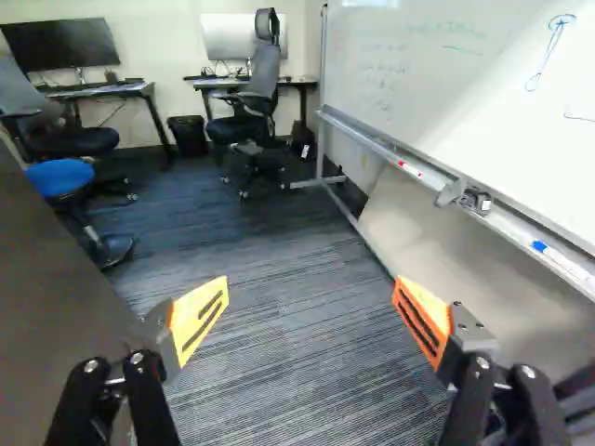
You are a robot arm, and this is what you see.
- Note to self: check how much farther pixel (383, 272) is from the camera than the pen tray at (381, 150). Answer in feet. No need to be exact. Spell it out.
- One foot
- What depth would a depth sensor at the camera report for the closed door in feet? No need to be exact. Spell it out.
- Closed door not visible
- How far off is the tall-backed office chair at (257, 102) from whoever took this picture in feet? No need to be exact. Spell it out.
- Five feet
- Pixel (128, 126) is how far from the camera in feet? No need to be exact. Spell it out.
- Eight feet
- black bin visible?
- Yes
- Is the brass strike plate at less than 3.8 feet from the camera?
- Brass strike plate not visible
- Tell me how far into the scene the blue seat sits, measured from the camera. Answer in feet. No need to be exact. Spell it out.
- Three feet
